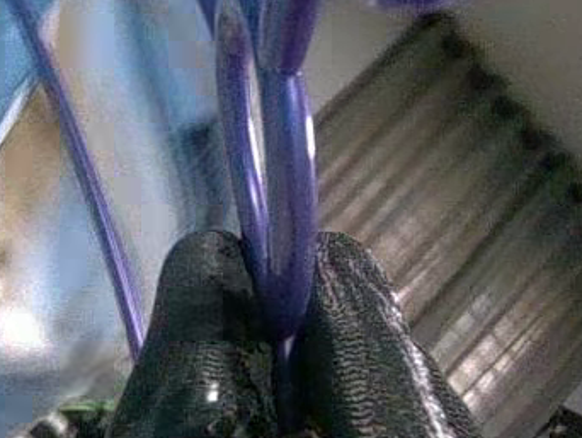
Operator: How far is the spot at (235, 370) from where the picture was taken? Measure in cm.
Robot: 6.5 cm.
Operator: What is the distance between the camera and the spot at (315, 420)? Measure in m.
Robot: 0.065 m.
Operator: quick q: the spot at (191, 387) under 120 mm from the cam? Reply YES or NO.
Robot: YES.
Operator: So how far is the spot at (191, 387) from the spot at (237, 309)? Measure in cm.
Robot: 1.2 cm.
